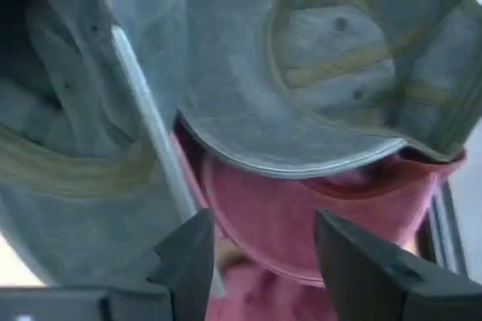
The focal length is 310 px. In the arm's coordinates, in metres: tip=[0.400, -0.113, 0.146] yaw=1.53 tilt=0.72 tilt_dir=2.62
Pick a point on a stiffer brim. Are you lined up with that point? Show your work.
Stiffer brim: pixel (326, 158)
Going straight down, the gripper lands at: (192, 238)
Gap right in the image: about 0.085 m
Gap up in the image: about 0.055 m
Image right, in the arm's axes = (cos(yaw), sin(yaw)) = (cos(1.53), sin(1.53)) = (0.041, 0.999)
Image up, in the arm's axes = (-sin(yaw), cos(yaw)) = (-0.999, 0.041)
Move = gap right * image right + gap up * image up = 0.085 * (0.041, 0.999) + 0.055 * (-0.999, 0.041) = (-0.051, 0.087) m
Goal = tip + move = (0.400, -0.113) + (-0.051, 0.087) = (0.349, -0.026) m
Distance to move = sqrt((-0.051)^2 + 0.087^2) = 0.101 m
Lined up (within 0.02 m)? 0.101 >= 0.02, so no
